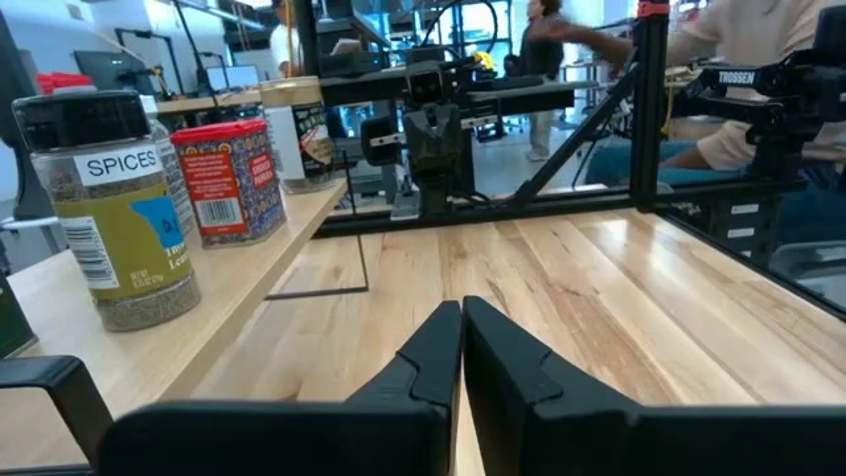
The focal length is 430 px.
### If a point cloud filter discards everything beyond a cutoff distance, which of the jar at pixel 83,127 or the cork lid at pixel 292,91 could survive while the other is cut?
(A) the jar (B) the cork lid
A

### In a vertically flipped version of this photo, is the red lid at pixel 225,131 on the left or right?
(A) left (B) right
A

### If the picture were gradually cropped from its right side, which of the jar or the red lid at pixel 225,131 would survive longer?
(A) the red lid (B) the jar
B

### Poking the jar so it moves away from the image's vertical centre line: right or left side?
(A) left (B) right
B

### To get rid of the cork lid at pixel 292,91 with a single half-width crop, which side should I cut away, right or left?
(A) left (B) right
A

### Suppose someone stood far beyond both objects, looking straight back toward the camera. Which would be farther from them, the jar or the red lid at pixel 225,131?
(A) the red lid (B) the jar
B

